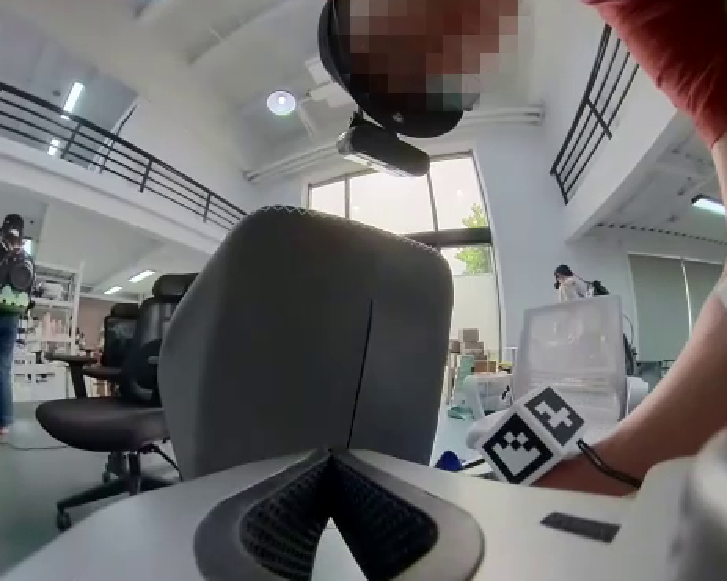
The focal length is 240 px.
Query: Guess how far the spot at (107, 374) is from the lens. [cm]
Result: 129.3
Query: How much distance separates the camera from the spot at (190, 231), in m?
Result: 3.400
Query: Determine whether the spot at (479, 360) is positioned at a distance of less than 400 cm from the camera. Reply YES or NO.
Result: YES.
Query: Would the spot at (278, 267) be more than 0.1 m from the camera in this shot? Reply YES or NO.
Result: YES.
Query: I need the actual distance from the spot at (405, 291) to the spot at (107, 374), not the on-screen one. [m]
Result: 2.579
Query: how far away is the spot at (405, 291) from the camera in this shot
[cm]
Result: 29.1
